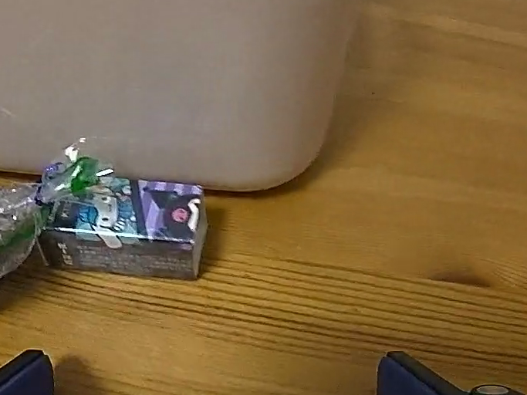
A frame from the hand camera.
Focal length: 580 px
Q: Does the small cartoon-printed box seen at (130, 225) fit in 0.017 m of space side to side? Yes or no?
A: No
Q: Give an estimate of the overall length of the small cartoon-printed box seen at (130, 225). Roughly is fine. Use a full sentence.
A: At full length, the small cartoon-printed box seen at (130, 225) measures close to 0.05 m.
Q: Looking at this photo, what's the depth of the small cartoon-printed box seen at (130, 225)? Roughly is fine. Use a full sentence.
A: The range from the camera to the small cartoon-printed box seen at (130, 225) is 0.17 m.
